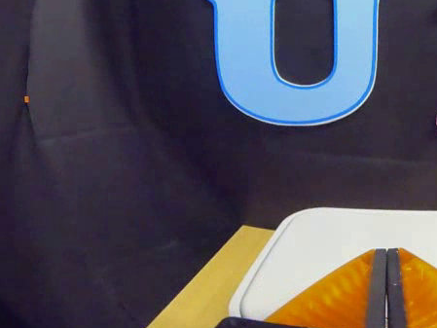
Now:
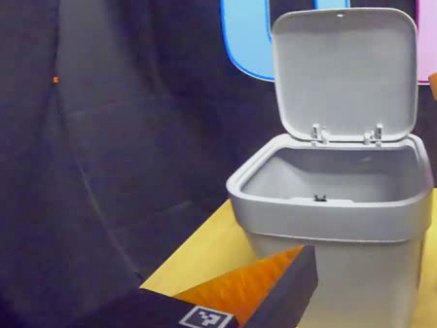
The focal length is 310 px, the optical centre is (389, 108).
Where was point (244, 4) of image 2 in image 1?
[244, 23]
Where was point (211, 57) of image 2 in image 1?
[201, 86]
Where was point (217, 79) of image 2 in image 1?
[207, 112]
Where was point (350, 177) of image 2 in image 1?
hidden
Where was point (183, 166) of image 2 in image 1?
[171, 208]
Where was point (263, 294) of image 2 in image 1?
on the gripper
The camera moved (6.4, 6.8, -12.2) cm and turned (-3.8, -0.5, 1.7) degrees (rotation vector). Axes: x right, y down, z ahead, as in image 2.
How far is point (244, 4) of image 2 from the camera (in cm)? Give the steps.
Same point in image 1: (244, 23)
Lens distortion: too large to triangulate
Depth ≈ 58.6 cm
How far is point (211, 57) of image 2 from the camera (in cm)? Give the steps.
Same point in image 1: (201, 86)
Lens distortion: too large to triangulate
Depth ≈ 63.4 cm
